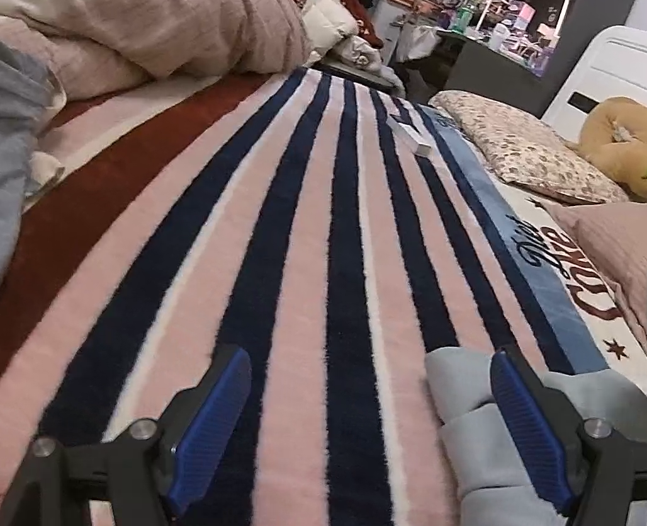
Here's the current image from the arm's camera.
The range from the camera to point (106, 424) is 0.146 metres.
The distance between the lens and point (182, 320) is 0.213 metres.
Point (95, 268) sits 0.217 metres from the camera.
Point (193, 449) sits 0.076 metres from the camera.
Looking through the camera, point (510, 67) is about 1.104 metres away.
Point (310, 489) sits 0.156 metres from the camera.
